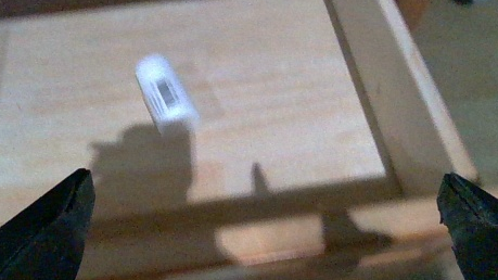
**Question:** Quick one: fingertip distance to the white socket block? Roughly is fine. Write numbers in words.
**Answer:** Twenty centimetres

